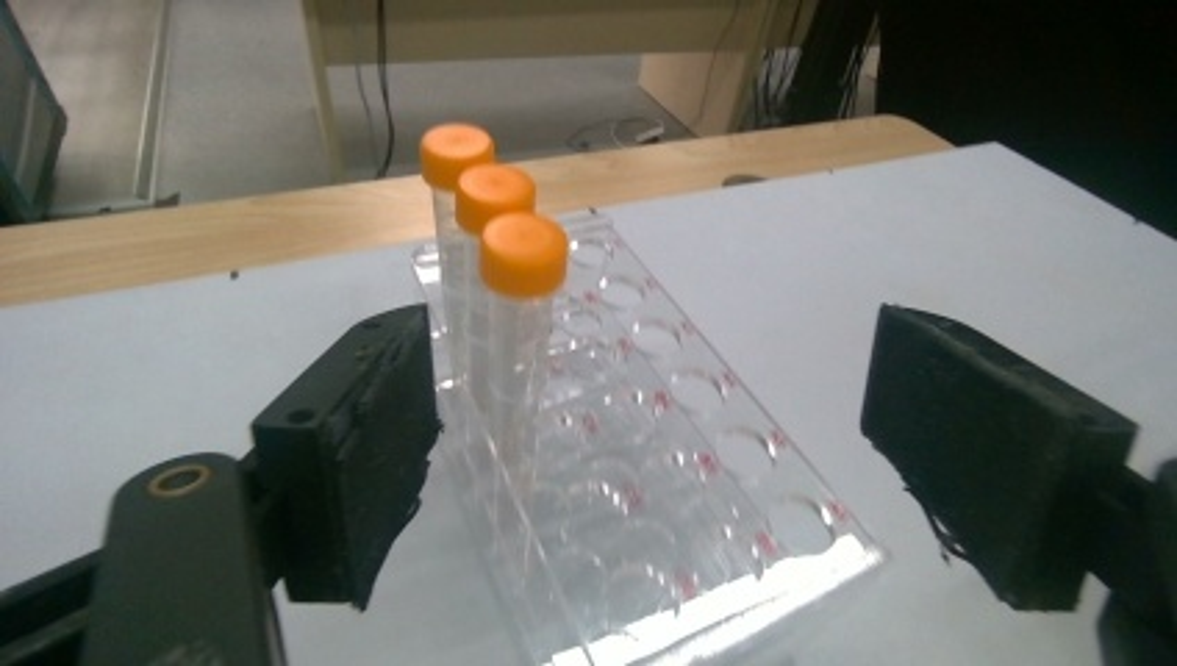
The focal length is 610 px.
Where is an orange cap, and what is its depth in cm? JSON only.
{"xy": [526, 240], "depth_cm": 14.0}
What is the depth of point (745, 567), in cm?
14.4
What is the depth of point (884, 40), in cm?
133.5
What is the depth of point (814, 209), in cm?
40.6
